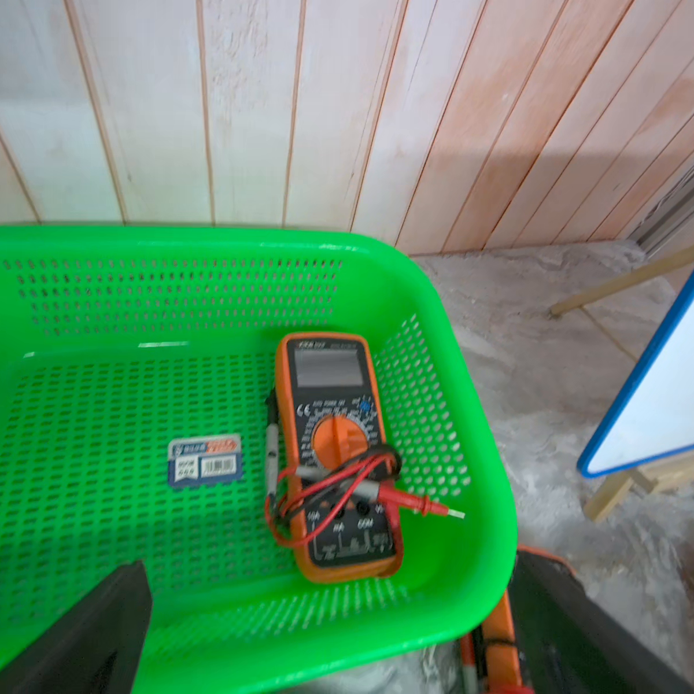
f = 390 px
### How far to the side of the end effector does the orange multimeter seen at [326, 388] lie in millimeters? Return JSON. Count right as positive.
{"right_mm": -3}

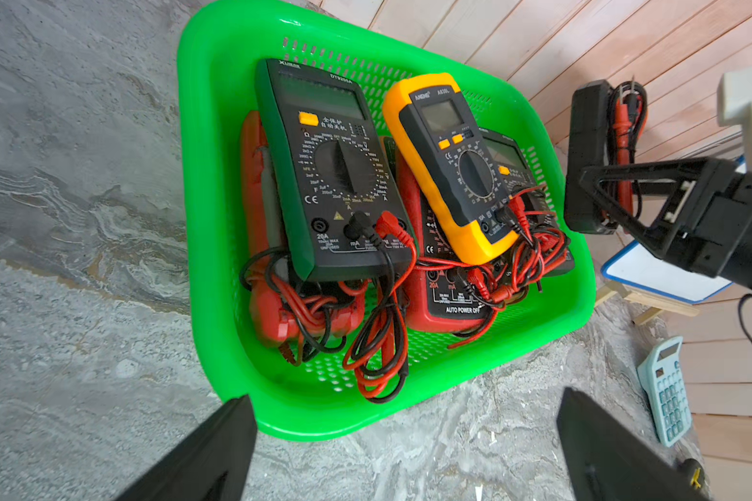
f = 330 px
### How far to the side of the end effector does the yellow-trimmed grey multimeter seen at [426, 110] lie in millimeters? Return JSON. Use signs: + is right.
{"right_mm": 14}

